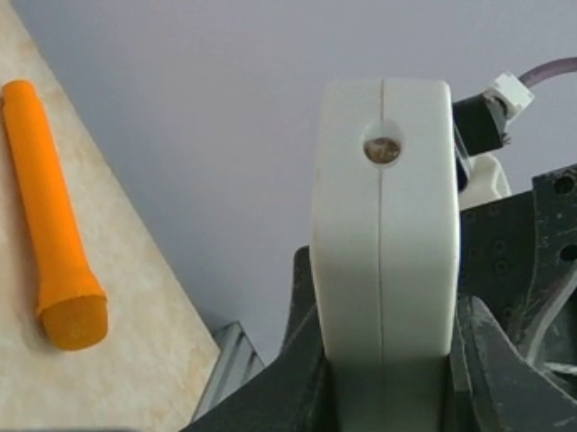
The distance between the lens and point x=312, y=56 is 763 millimeters.
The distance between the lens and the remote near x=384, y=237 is 93 millimeters.
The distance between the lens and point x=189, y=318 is 799 millimeters.
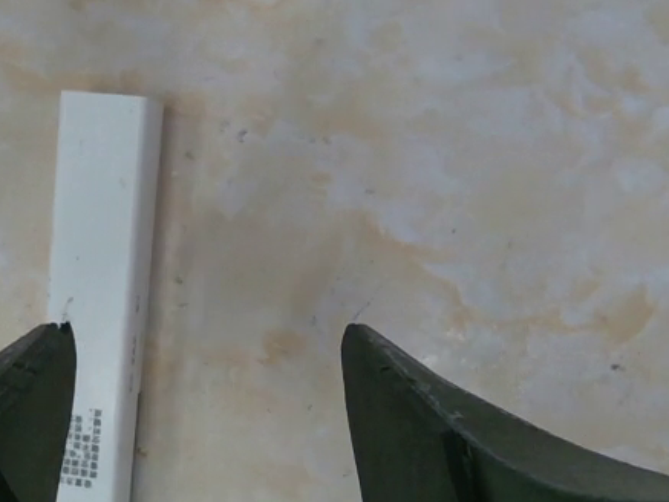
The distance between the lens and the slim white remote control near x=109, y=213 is 198 millimeters.
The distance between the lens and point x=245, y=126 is 221 millimeters.
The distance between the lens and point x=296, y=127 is 222 millimeters.
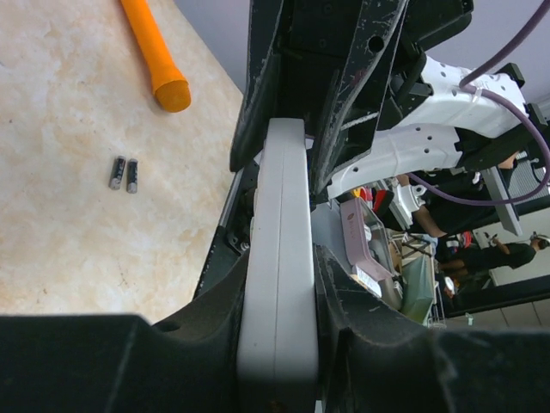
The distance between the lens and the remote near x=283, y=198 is 136 millimeters.
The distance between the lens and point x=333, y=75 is 221 millimeters.
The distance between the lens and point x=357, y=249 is 916 millimeters.
